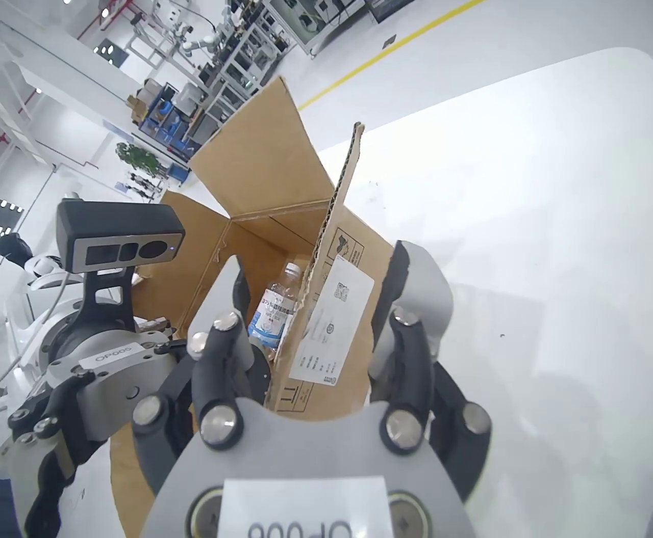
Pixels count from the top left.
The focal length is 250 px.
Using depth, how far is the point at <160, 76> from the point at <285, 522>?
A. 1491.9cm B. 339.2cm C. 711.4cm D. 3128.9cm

C

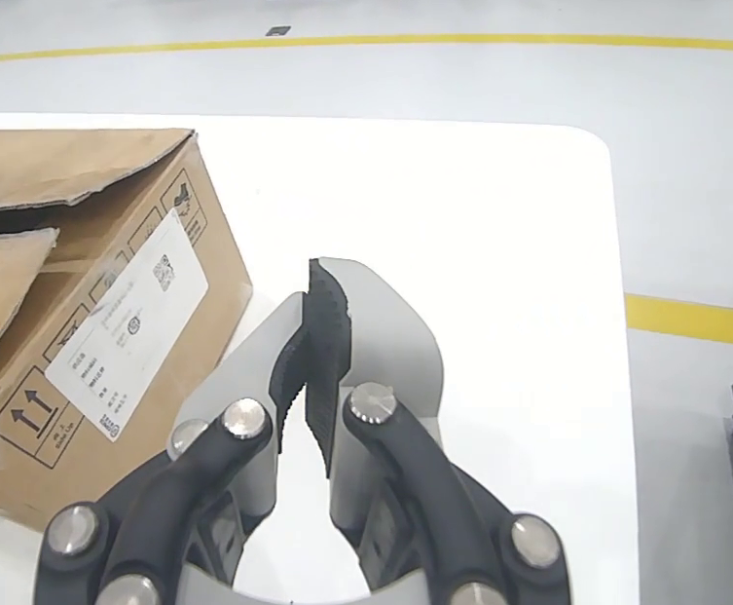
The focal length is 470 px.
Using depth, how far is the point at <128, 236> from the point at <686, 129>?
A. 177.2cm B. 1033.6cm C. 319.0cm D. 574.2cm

A

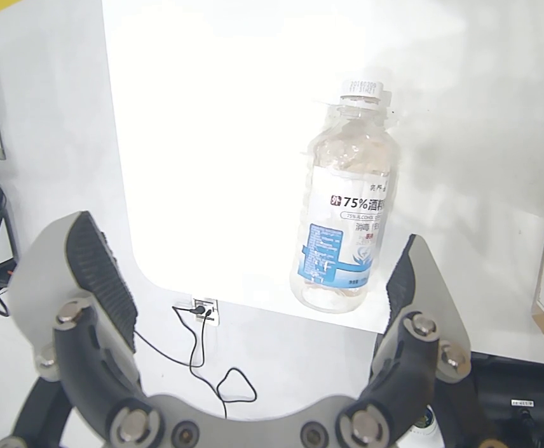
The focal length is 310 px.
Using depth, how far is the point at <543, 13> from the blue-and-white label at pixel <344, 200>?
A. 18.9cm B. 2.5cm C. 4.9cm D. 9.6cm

A

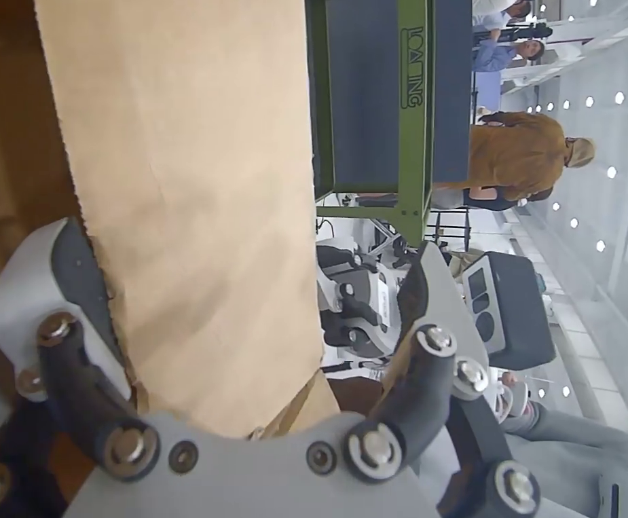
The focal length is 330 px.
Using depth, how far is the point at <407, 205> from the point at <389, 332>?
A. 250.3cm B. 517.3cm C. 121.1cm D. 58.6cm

D

